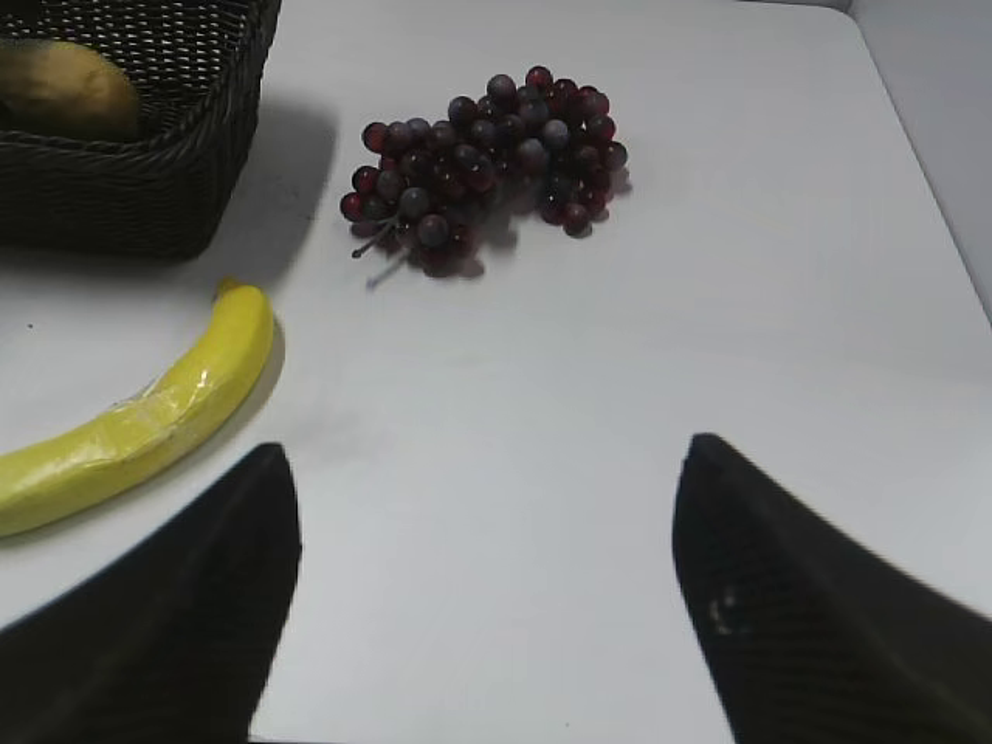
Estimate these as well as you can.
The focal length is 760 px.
Query: Please estimate the fingertips' distance from the basket located at column 141, row 186. Use m.
Result: Right now, the basket located at column 141, row 186 is 0.343 meters from the gripper tips.
